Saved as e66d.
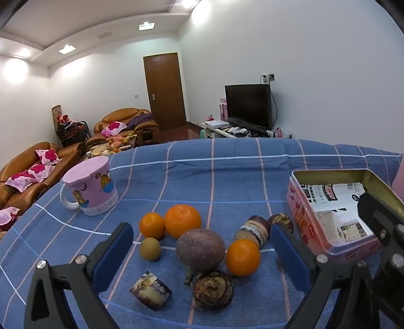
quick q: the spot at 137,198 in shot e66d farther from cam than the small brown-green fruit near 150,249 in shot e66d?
yep
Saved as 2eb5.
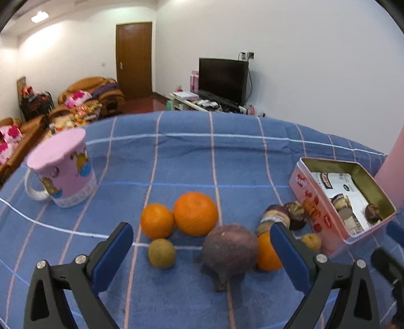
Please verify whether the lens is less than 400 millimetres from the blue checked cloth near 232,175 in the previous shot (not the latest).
yep
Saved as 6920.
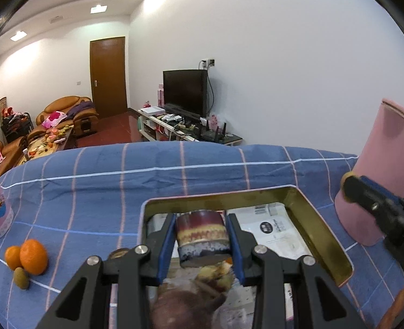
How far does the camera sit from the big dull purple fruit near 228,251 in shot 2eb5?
About 109 millimetres from the camera.
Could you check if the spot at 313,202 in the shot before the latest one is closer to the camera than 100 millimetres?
nope
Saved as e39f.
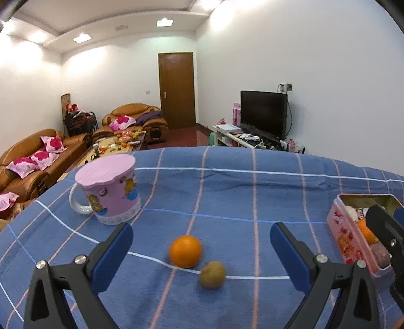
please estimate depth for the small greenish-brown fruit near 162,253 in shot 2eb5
The camera is 124 millimetres from the small greenish-brown fruit near 162,253 in shot 2eb5.
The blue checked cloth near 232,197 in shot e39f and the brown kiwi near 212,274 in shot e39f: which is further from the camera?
The blue checked cloth, I'd say.
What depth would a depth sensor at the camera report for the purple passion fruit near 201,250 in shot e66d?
Roughly 132 millimetres.
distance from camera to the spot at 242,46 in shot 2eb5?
1353 millimetres from the camera.
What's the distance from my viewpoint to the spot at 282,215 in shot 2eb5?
154 millimetres, roughly.
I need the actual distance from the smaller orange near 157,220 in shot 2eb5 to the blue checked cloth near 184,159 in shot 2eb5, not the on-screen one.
Around 129 millimetres.
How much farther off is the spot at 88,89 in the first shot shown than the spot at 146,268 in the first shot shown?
The gap is 2919 millimetres.
